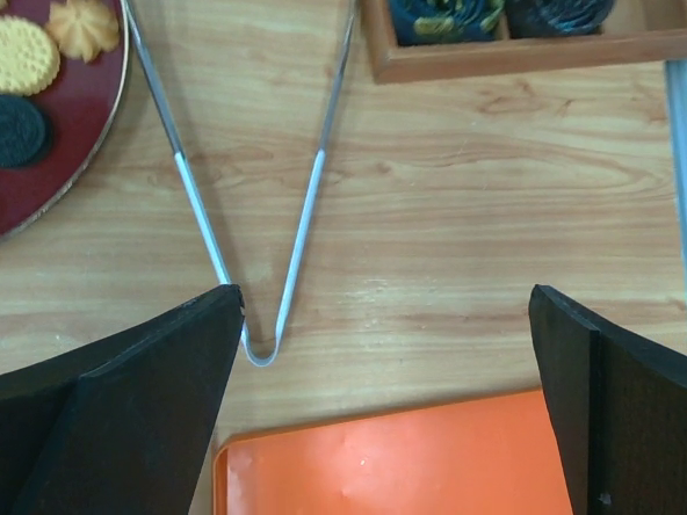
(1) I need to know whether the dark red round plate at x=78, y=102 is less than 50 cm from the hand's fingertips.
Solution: yes
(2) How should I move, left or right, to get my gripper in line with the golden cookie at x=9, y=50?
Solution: left
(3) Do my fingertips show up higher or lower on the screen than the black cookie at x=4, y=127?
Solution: lower
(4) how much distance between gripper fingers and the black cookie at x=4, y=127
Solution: about 29.3 cm
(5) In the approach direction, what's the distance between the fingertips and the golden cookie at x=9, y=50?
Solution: about 20.3 cm
